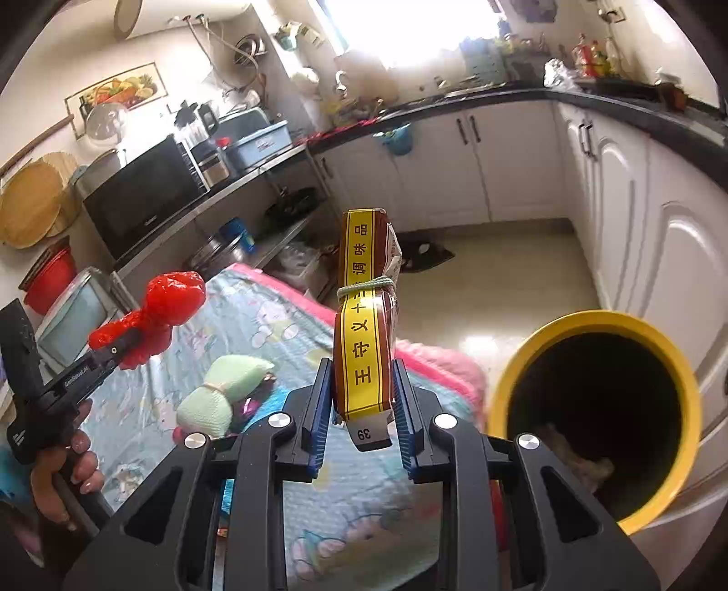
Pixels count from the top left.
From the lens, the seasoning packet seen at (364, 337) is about 11 cm away.
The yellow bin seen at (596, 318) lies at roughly 25 cm from the camera.
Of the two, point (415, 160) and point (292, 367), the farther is point (415, 160).
